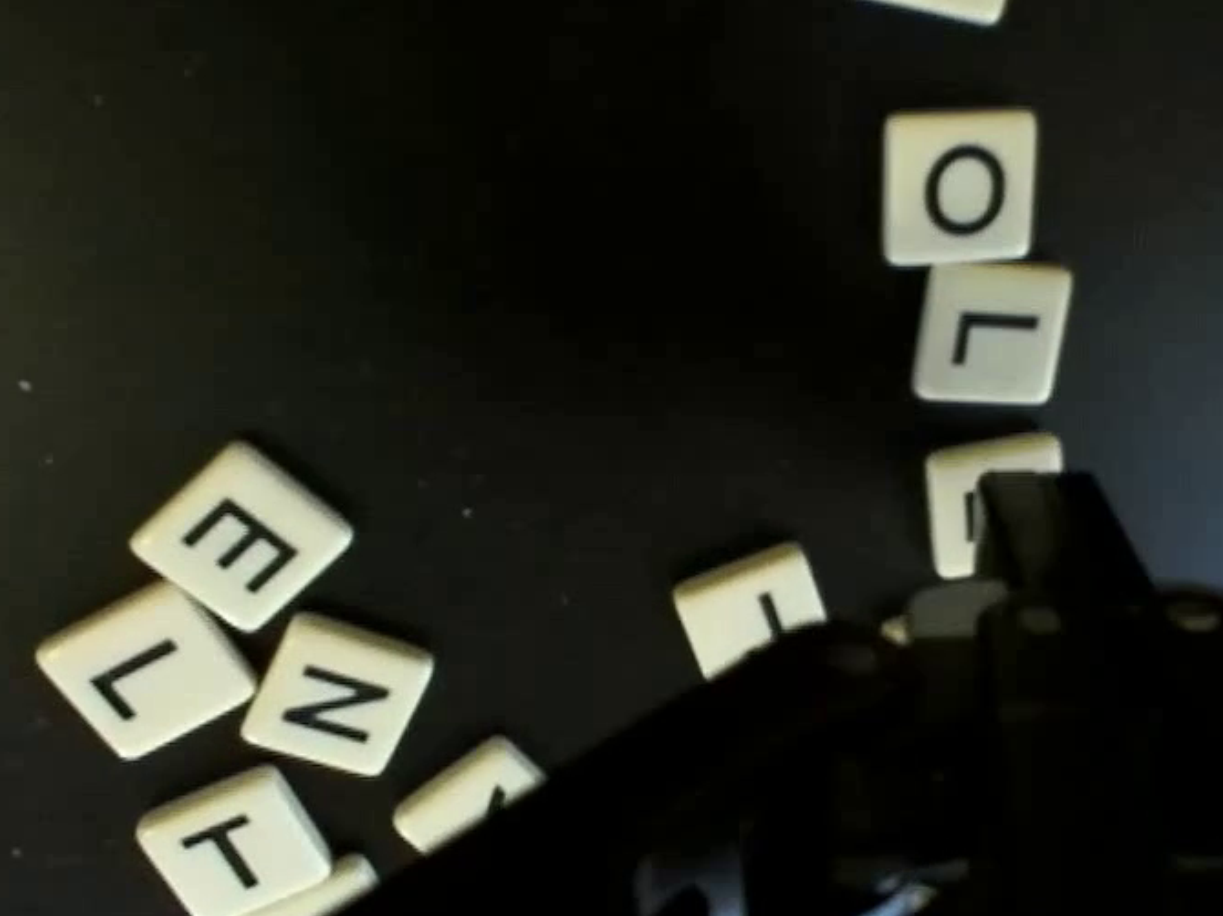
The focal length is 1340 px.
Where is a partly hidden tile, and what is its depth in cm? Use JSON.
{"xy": [145, 666], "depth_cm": 17.1}
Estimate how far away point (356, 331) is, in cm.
16.4
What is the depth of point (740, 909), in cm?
11.0
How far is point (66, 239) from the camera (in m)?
0.152
